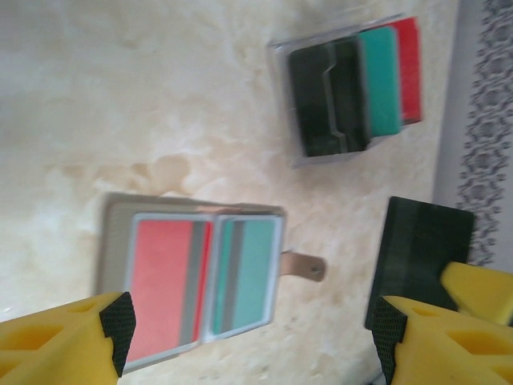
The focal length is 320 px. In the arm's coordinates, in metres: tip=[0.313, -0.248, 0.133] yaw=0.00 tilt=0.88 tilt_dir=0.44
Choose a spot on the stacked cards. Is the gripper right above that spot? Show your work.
Stacked cards: pixel (377, 79)
Going straight down, the gripper lands at: (95, 238)
Offset right in the image ≈ 0.209 m
Offset up in the image ≈ 0.111 m
Image right, in the arm's axes = (cos(yaw), sin(yaw)) = (cos(0.00), sin(0.00)) = (1.000, 0.000)
Image up, in the arm's axes = (-sin(yaw), cos(yaw)) = (0.000, 1.000)
Move = offset right × image right + offset up × image up = 0.209 × (1.000, 0.000) + 0.111 × (0.000, 1.000) = (0.209, 0.111) m
New position = tip + move = (0.313, -0.248) + (0.209, 0.111) = (0.522, -0.137) m
Distance to move = √(0.209² + 0.111²) = 0.237 m
Lined up (within 0.02 m)? 0.237 ≥ 0.02, so no
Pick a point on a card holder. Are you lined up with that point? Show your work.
Card holder: pixel (115, 241)
Going straight down, the gripper lands at: (95, 238)
Offset right in the image ≈ 0.008 m
Offset up in the image ≈ -0.003 m
Image right, in the arm's axes = (cos(yaw), sin(yaw)) = (cos(0.00), sin(0.00)) = (1.000, 0.000)
Image up, in the arm's axes = (-sin(yaw), cos(yaw)) = (0.000, 1.000)
Move = offset right × image right + offset up × image up = 0.008 × (1.000, 0.000) + (-0.003) × (0.000, 1.000) = (0.008, -0.003) m
New position = tip + move = (0.313, -0.248) + (0.008, -0.003) = (0.321, -0.251) m
Distance to move = √(0.008² + (-0.003)²) = 0.009 m
Lined up (within 0.02 m)? 0.009 < 0.02, so yes
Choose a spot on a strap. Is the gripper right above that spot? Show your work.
Strap: pixel (304, 266)
Going straight down, the gripper lands at: (95, 238)
Offset right in the image ≈ 0.174 m
Offset up in the image ≈ -0.055 m
Image right, in the arm's axes = (cos(yaw), sin(yaw)) = (cos(0.00), sin(0.00)) = (1.000, 0.000)
Image up, in the arm's axes = (-sin(yaw), cos(yaw)) = (0.000, 1.000)
Move = offset right × image right + offset up × image up = 0.174 × (1.000, 0.000) + (-0.055) × (0.000, 1.000) = (0.174, -0.055) m
New position = tip + move = (0.313, -0.248) + (0.174, -0.055) = (0.487, -0.303) m
Distance to move = √(0.174² + (-0.055)²) = 0.182 m
Lined up (within 0.02 m)? 0.182 ≥ 0.02, so no
